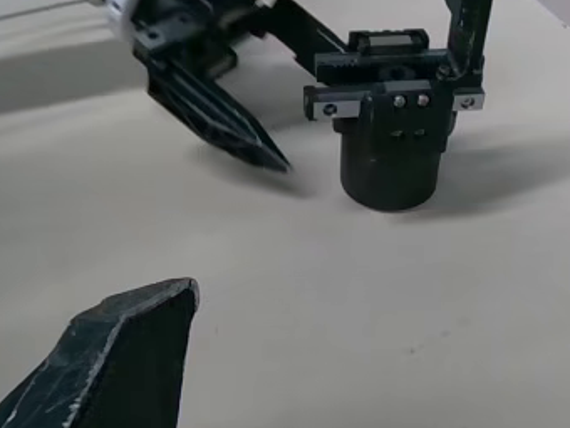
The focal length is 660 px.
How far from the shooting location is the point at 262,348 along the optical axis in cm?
25.4

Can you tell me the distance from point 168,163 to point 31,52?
147 mm

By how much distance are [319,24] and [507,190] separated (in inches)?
4.96

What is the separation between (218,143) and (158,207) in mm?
41

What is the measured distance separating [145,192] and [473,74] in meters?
0.161

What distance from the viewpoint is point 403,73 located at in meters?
0.274

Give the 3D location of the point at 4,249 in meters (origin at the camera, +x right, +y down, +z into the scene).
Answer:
(-0.121, 0.016, 0.304)

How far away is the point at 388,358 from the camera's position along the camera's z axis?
0.246 m

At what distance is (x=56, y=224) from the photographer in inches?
12.32

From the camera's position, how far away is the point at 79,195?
326 mm

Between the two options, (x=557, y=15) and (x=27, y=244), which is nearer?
(x=27, y=244)

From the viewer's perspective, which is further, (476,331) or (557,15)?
(557,15)

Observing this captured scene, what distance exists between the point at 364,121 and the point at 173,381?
7.65 inches

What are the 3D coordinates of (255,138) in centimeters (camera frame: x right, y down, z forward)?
(-1.3, -3.4, 30.9)

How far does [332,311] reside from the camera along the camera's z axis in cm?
26.5

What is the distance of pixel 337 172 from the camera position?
1.075ft

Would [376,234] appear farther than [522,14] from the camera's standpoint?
No

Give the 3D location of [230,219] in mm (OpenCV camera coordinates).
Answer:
(-24, 3, 307)

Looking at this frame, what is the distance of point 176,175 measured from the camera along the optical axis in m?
0.331

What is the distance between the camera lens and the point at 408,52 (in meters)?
0.276

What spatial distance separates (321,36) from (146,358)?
0.899 ft
